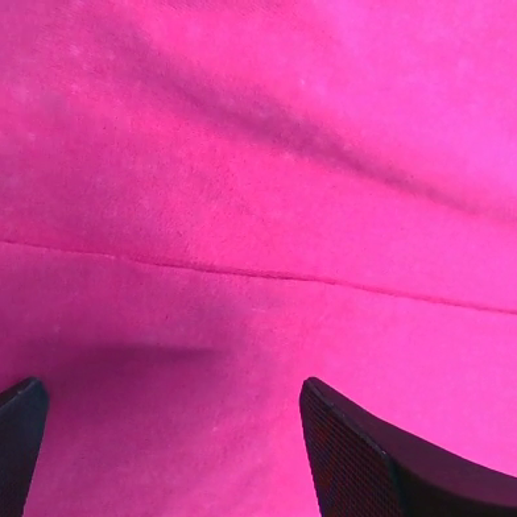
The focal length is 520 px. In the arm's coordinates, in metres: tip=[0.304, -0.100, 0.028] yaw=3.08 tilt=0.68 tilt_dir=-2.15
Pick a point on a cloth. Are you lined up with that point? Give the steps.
Cloth: pixel (165, 210)
Going straight down, the gripper lands at: (154, 371)
Gap right in the picture ~ 0.004 m
Gap up in the picture ~ 0.049 m
Picture right, in the arm's axes = (cos(yaw), sin(yaw)) = (cos(3.08), sin(3.08)) = (-0.998, 0.062)
Picture up, in the arm's axes = (-sin(yaw), cos(yaw)) = (-0.062, -0.998)
Move = gap right * picture right + gap up * picture up = 0.004 * (-0.998, 0.062) + 0.049 * (-0.062, -0.998) = (-0.007, -0.049) m
Goal = tip + move = (0.304, -0.100) + (-0.007, -0.049) = (0.297, -0.149) m
Distance to move = sqrt((-0.007)**2 + (-0.049)**2) = 0.049 m
Lined up (within 0.02 m)? 0.049 >= 0.02, so no
